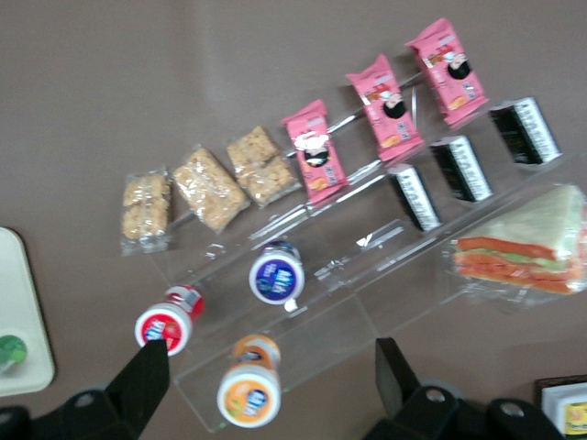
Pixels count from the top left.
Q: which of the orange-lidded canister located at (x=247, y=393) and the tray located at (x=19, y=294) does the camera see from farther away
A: The tray.
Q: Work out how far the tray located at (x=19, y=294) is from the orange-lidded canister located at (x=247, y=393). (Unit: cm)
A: 44.4cm.
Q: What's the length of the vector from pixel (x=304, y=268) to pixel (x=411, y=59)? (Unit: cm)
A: 34.0cm.
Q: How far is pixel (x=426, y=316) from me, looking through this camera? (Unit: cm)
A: 55.4cm.
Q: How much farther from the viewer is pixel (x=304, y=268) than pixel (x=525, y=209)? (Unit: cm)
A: 18.6cm.
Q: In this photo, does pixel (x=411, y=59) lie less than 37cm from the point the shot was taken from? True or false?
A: False.
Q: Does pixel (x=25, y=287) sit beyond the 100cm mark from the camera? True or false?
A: False.
